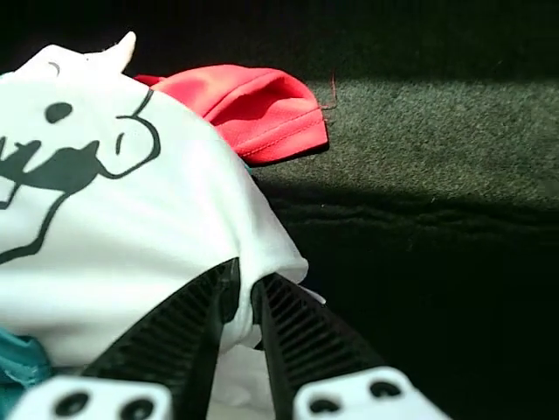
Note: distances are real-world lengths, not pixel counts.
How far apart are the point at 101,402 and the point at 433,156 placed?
179mm

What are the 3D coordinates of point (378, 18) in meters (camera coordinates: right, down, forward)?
(0.055, -0.093, 0.201)

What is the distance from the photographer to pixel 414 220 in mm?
201

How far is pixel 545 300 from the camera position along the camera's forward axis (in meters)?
0.193

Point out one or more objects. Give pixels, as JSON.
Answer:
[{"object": "white shirt", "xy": [132, 220]}]

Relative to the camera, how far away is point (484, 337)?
199mm

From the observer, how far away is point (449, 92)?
0.196 m

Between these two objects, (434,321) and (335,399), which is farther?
(434,321)

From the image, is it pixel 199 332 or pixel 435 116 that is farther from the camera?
pixel 435 116

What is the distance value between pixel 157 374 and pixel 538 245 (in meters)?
0.189

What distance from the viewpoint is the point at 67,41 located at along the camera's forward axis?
9.09 inches

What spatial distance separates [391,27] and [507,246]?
12.2 centimetres

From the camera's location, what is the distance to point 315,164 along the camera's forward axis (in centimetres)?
20.8

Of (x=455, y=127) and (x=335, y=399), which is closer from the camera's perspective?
(x=335, y=399)

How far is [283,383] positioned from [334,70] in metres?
0.167

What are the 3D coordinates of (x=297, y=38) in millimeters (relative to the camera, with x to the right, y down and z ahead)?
(14, -87, 209)

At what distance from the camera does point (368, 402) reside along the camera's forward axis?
7.3 cm

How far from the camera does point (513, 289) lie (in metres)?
0.195
